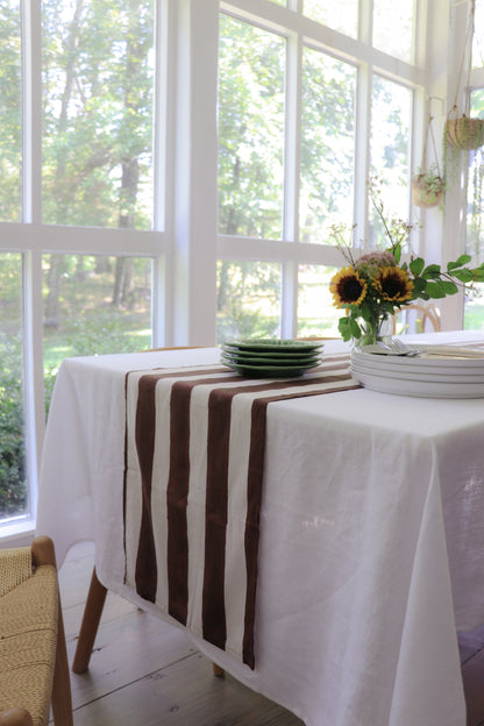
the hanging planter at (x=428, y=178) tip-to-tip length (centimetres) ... 38
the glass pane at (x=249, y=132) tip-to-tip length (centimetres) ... 72
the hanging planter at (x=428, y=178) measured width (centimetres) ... 13
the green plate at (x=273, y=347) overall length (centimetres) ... 20
